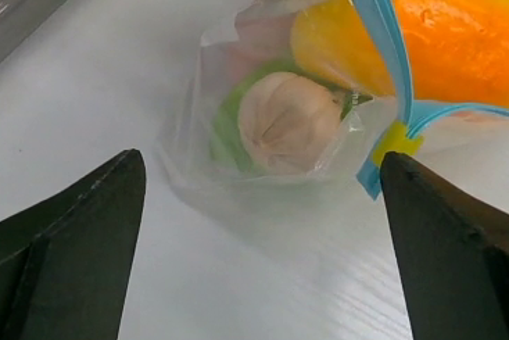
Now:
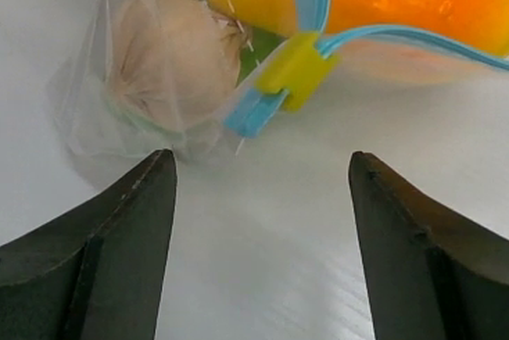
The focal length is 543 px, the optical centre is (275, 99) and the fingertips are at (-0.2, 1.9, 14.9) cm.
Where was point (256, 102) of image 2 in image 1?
[372, 170]
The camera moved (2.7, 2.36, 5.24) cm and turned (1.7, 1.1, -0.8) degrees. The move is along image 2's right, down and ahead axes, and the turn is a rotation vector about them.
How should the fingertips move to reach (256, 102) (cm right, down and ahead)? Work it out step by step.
In image 1: (372, 170)
Lens distortion: small
With the camera's turn undone = (372, 170) rotated by (-1.7, -1.1, 0.8) degrees = (361, 187)
Parallax in x = 361 - 256 = 105 px
Pixels from centre = 361 - 275 = 86 px
Depth = (focal length × move right - pixels from centre × move ahead) / parallax = (543 × 2.7 - 86 × 5.24) / 105 = (1466.1 - 450.64) / 105 = 1015.46 / 105 = 9.7 cm
Right of the camera = (x - centre x) × depth / focal length = (256 - 275) × 9.7 / 543 = -0.3 cm
Down from the camera = (y - centre y) × depth / focal length = (102 - 99) × 9.7 / 543 = 0.1 cm
Offset = (right, down, depth) - fingertips = (-0.3, 0.1, 9.7) - (-0.2, 1.9, 14.9) = (-0.1, -1.8, -5.2) cm
Between the fingers? no
